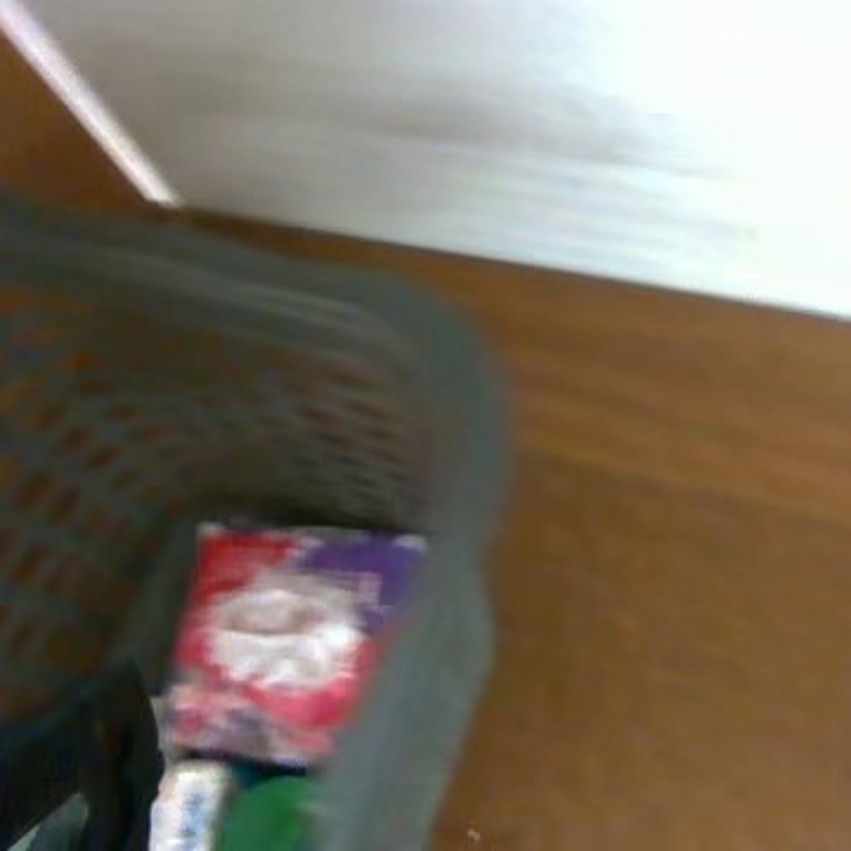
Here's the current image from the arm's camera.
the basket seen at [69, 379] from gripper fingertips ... 37 cm
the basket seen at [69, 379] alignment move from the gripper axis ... left by 23 cm, down by 7 cm
